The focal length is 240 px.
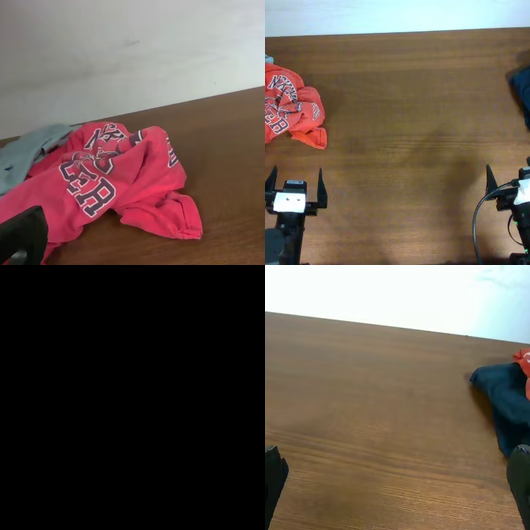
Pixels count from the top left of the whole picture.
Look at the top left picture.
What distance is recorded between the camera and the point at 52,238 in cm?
29.0

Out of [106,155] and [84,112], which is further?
[84,112]

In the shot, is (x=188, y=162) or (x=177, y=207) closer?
(x=177, y=207)

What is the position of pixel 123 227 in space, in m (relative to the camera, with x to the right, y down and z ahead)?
(-0.011, 0.122, 0.311)

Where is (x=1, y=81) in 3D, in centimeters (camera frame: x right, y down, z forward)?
(-31.2, -12.4, 62.0)

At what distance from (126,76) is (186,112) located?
174 millimetres

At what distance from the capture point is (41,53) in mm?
580

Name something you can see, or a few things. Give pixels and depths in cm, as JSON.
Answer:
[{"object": "pale wall", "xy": [149, 52], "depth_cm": 55.9}, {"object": "red shirt", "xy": [112, 187], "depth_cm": 29.8}]

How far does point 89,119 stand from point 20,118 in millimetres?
180

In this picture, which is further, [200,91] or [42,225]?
[200,91]

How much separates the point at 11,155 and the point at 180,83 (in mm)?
416

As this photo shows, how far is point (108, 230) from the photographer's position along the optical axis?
0.312m

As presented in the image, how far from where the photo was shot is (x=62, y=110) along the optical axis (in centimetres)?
64.9

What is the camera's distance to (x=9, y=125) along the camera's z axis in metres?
0.681

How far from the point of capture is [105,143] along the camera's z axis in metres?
0.376

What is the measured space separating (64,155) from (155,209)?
7.00 inches

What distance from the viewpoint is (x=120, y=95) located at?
24.29 inches

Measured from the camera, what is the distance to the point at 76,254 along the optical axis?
11.56 inches
